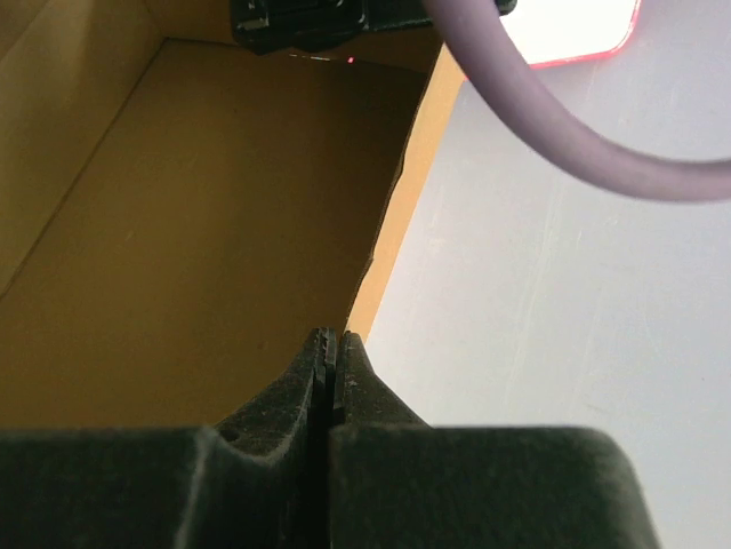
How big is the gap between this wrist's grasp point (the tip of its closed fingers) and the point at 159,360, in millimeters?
113

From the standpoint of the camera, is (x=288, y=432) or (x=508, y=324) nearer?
(x=288, y=432)

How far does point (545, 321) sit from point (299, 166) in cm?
38.6

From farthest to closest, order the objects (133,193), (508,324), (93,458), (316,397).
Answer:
(508,324) → (133,193) → (316,397) → (93,458)

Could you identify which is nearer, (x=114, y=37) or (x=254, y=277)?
(x=254, y=277)

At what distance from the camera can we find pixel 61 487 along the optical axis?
0.031 meters

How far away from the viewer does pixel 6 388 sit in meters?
0.222

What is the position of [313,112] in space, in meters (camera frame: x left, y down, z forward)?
(0.027, -0.083, 0.255)

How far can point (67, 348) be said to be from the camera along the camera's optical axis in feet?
0.740

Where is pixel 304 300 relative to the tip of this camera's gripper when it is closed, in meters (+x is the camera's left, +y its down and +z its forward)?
(0.020, -0.008, 0.076)

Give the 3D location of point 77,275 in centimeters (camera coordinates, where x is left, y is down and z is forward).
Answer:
(14.0, 0.0, 23.6)

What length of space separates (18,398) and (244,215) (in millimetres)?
133

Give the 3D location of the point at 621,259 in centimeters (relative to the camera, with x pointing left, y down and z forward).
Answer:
(-26.5, -1.6, 51.5)

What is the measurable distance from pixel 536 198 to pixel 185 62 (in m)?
0.401

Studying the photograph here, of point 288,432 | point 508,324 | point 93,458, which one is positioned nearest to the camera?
point 93,458

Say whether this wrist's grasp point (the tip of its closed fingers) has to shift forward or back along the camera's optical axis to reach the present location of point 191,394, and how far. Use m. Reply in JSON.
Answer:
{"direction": "forward", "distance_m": 0.067}

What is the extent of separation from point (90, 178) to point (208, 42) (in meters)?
0.100

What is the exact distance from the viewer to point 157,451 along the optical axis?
1.28 inches

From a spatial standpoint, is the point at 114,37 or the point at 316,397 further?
the point at 114,37

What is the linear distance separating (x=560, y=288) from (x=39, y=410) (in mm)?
479

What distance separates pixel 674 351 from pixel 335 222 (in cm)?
42.1

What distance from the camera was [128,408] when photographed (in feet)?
0.710

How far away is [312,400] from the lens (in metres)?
0.092

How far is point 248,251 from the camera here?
0.770 feet

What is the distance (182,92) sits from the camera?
0.879 ft

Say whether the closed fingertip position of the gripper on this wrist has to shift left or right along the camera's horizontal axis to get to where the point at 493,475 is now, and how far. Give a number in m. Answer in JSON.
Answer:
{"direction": "right", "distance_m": 0.016}

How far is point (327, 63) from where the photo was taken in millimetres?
266
